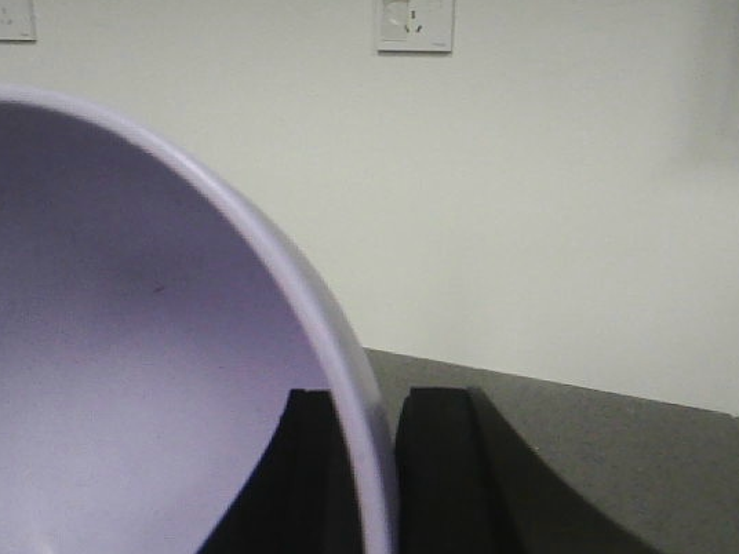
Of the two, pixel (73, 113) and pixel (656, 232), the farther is pixel (656, 232).
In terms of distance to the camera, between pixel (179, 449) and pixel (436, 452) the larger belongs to pixel (179, 449).
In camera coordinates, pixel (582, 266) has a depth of 73.8 cm.
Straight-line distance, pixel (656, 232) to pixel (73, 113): 68.5 cm.
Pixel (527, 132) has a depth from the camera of 72.1 cm.
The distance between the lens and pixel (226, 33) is 81.7 cm.
